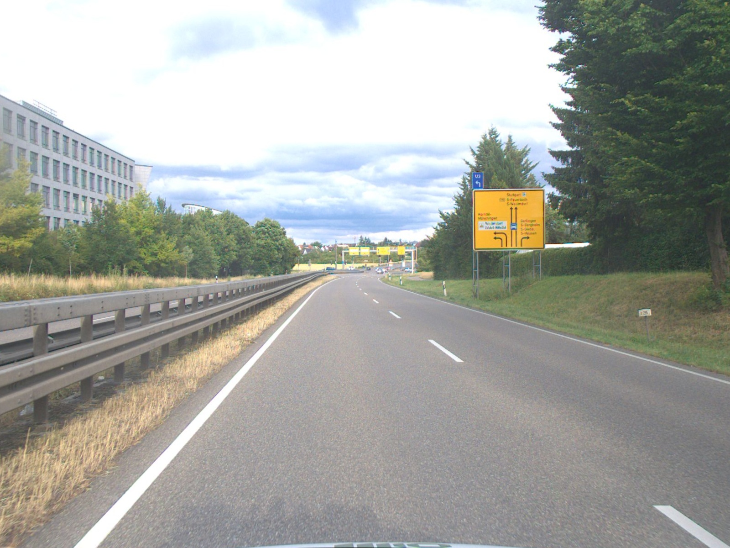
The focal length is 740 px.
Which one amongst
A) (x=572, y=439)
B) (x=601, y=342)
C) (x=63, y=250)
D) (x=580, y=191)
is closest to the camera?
(x=572, y=439)

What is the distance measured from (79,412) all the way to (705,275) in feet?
71.0

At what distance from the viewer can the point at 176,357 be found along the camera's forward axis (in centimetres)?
1214

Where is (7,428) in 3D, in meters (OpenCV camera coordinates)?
(-3.38, 1.39, 6.91)

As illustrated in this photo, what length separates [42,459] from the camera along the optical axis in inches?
224

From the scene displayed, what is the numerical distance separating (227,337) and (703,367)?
371 inches

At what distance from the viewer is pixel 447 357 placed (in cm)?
1326

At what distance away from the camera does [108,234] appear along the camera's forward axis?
236ft

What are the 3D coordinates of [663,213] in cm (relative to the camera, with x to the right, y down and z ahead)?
(806, -156, 2004)

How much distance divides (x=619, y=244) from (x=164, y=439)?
4042cm

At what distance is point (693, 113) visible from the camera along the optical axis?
17.3 m

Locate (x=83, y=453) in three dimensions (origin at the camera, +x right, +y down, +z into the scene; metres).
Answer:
(-2.23, 1.35, 5.82)

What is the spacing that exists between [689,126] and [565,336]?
6.00m

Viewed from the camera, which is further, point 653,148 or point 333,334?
point 653,148

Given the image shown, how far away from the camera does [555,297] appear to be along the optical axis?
112 ft

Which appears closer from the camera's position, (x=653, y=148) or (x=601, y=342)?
(x=601, y=342)

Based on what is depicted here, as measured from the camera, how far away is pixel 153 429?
6.94m

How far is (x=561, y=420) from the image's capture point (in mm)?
7684

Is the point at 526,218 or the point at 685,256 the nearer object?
the point at 685,256

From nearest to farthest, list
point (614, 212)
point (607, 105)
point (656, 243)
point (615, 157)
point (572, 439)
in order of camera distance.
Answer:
point (572, 439)
point (607, 105)
point (615, 157)
point (656, 243)
point (614, 212)

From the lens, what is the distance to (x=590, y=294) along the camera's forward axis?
30.3 meters

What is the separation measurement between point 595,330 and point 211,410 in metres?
15.3

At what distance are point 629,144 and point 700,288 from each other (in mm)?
4323
